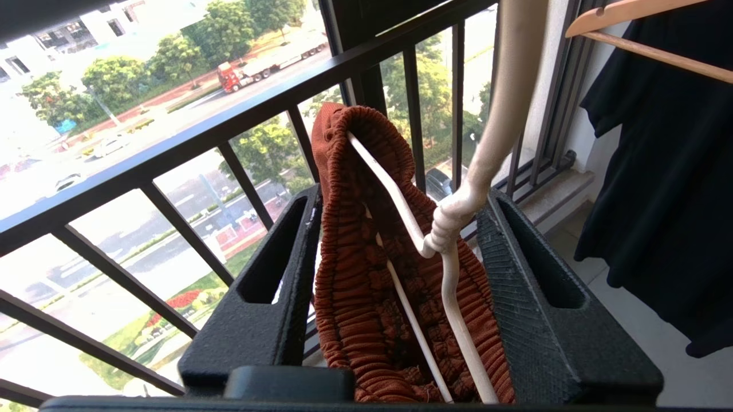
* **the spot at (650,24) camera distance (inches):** 21.2
